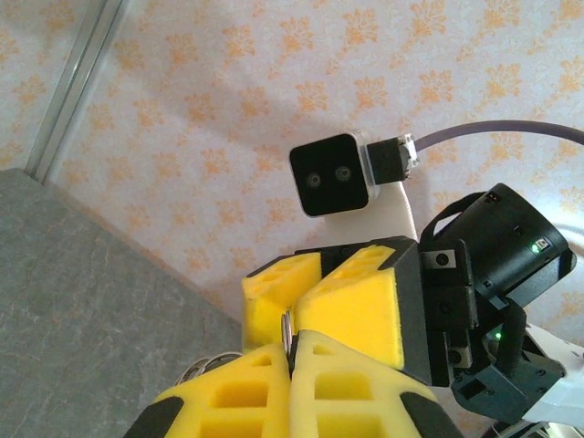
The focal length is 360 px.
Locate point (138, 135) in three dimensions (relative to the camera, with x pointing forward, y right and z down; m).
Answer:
(0.636, -0.266, -0.150)

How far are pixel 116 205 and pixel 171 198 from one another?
0.118m

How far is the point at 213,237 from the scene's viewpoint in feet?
2.236

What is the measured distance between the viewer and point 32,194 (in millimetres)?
612

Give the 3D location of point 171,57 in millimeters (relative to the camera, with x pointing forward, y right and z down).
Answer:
(580, -190, -265)

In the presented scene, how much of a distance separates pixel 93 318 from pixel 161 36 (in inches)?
17.53

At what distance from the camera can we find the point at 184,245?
69.8cm

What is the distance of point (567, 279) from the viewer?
0.599 metres

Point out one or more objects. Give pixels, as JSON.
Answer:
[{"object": "keyring", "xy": [288, 330]}]

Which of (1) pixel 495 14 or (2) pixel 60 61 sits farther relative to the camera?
(2) pixel 60 61

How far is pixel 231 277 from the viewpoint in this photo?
2.317ft

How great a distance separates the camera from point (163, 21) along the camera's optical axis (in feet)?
1.846

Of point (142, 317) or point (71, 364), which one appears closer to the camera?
point (71, 364)

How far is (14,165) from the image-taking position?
2.073 ft

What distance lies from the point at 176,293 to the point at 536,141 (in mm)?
637

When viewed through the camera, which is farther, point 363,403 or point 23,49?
point 23,49

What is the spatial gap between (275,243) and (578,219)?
0.498 metres

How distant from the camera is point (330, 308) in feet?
0.381
